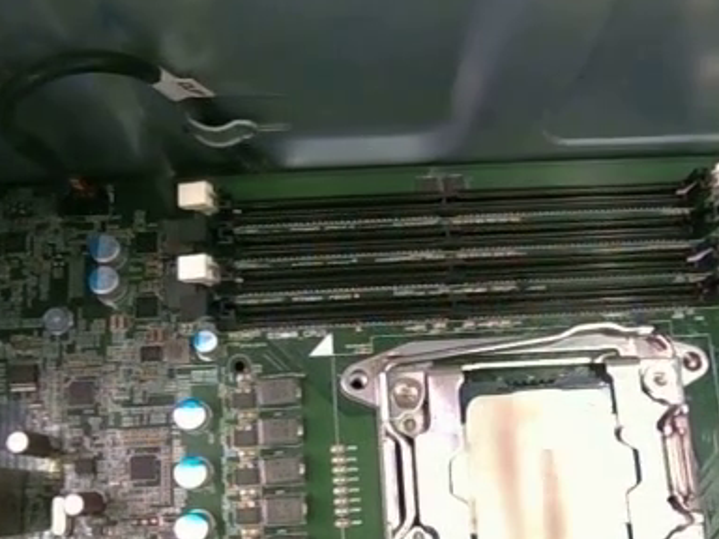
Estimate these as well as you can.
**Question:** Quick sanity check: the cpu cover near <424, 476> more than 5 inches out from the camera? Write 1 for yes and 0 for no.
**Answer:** 1

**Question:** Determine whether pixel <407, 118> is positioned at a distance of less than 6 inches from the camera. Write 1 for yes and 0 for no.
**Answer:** 0

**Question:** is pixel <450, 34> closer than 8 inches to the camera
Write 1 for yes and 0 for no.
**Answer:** 1

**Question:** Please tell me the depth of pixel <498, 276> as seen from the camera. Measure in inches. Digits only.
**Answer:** 8.3

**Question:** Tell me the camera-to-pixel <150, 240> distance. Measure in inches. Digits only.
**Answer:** 8.4

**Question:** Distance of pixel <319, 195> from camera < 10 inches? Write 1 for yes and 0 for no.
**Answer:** 1

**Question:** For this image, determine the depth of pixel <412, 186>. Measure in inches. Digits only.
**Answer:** 8.7

